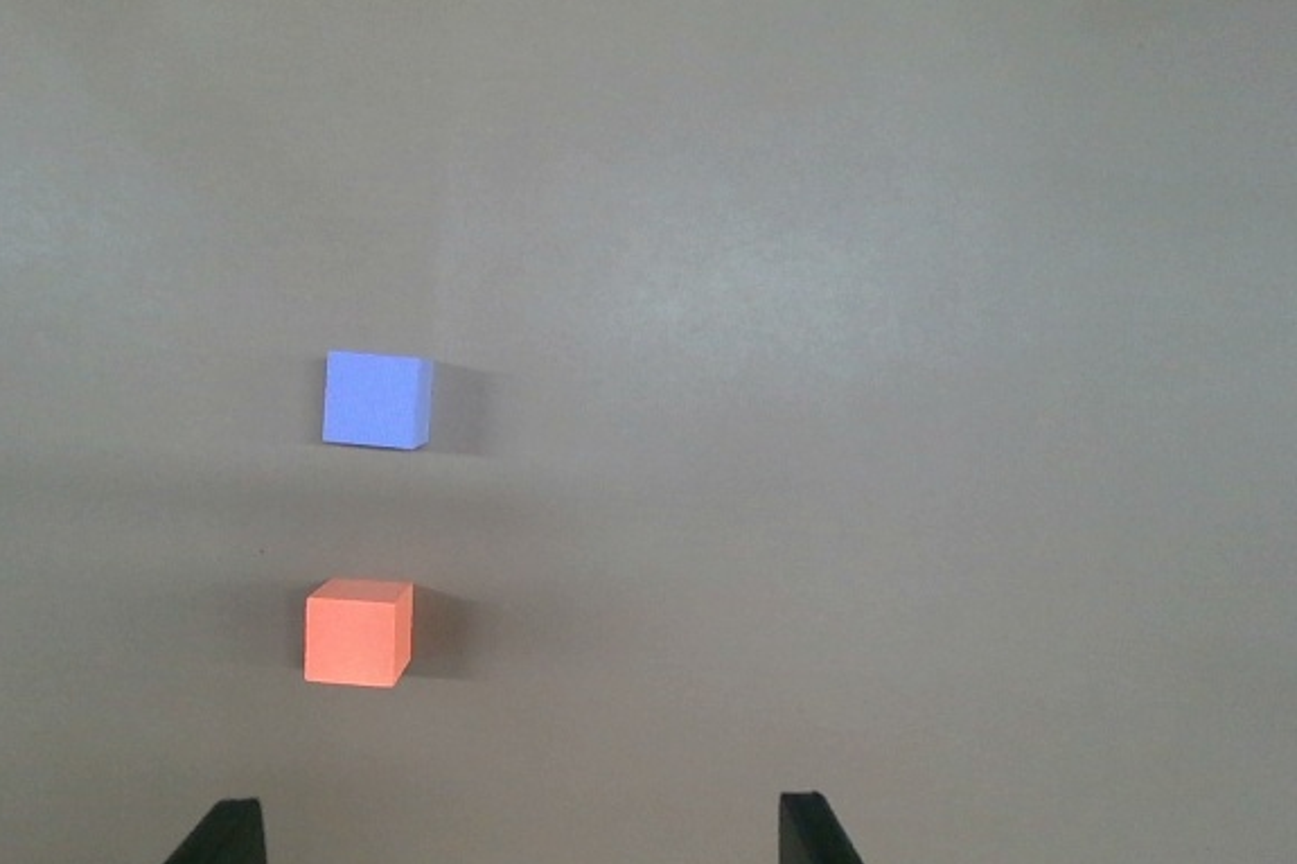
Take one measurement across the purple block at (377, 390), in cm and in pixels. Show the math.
Real span ≈ 6.0 cm
Edges: (373, 448), (381, 356)
Apparent span = √((381 - 373)² + (448 - 356)²) = 92 px
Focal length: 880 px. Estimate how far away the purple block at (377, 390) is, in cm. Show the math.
Distance from the camera = focal length × real span / apparent span = 880 × 6.0 / 92 = 57.4 cm
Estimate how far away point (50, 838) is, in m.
0.69
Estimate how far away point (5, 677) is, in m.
0.67
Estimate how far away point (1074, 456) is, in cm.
62.9
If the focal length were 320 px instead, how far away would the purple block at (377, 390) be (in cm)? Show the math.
Distance from the camera = focal length × real span / apparent span = 320 × 6.0 / 92 = 20.9 cm
